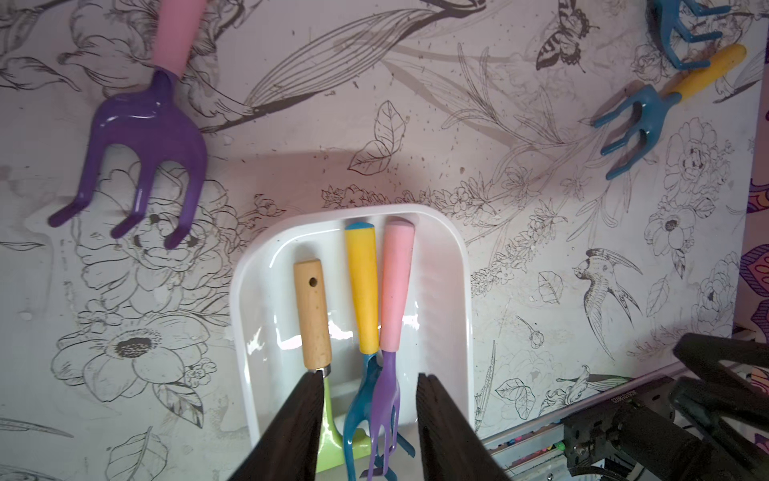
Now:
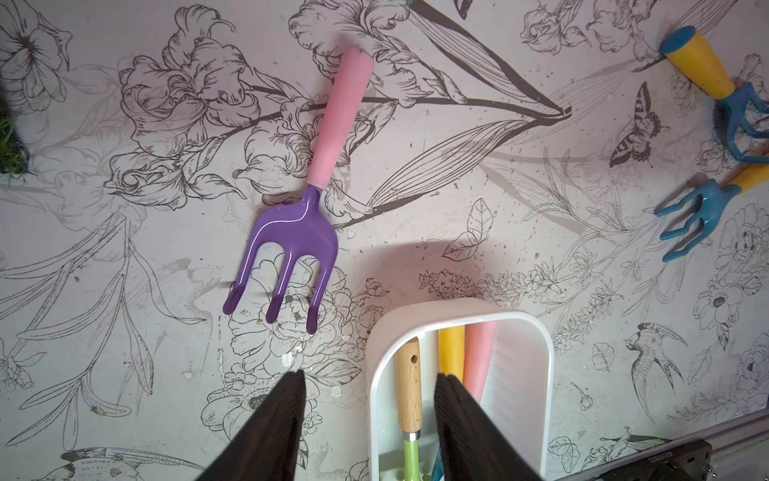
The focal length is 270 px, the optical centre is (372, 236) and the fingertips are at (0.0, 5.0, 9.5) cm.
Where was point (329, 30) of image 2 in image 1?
out of view
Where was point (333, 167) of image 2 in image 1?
[191, 52]
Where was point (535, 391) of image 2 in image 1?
[455, 311]
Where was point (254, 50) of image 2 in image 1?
out of view
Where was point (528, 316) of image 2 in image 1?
[433, 212]
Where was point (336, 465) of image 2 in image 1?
[240, 422]
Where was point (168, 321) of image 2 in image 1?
out of view
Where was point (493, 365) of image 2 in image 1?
[420, 295]
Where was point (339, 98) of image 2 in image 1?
out of view
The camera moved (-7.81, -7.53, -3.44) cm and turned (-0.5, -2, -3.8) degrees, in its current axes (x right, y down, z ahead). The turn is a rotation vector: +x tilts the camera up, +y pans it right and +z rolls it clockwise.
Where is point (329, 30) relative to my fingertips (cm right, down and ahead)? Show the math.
In image 1: out of view, so can't triangulate
Depth by eye ≈ 21.2 cm
Right of the camera ≈ -3.3 cm
Down from the camera ≈ -15.2 cm
Offset = (right, down, depth) − fingertips = (-3.3, -15.2, 21.2) − (0.0, 5.0, 9.5) = (-3.3, -20.2, 11.7) cm
Between the fingers? no
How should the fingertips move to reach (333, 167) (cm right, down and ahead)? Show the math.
In image 1: (191, 52)
Lens distortion: small
Without the rotation = (191, 52) rotated by (0.5, 2, 3.8) degrees = (216, 41)
Disparity in y = 41 − 167 = -126 px
Pixels from centre = 41 − 236 = -195 px
Depth = (focal length × move down − pixels from centre × move ahead) ÷ disparity = (270 × (-7.53) − (-195) × (-3.44)) ÷ (-126) = (-2033.1 − 670.8) ÷ (-126) = -2703.9 ÷ (-126) = 21.5 cm
Right of the camera ≈ -3.0 cm
Down from the camera ≈ -5.1 cm
Offset = (right, down, depth) − fingertips = (-3.0, -5.1, 21.5) − (0.0, 5.0, 9.5) = (-3.0, -10.1, 12.0) cm
Between the fingers? no
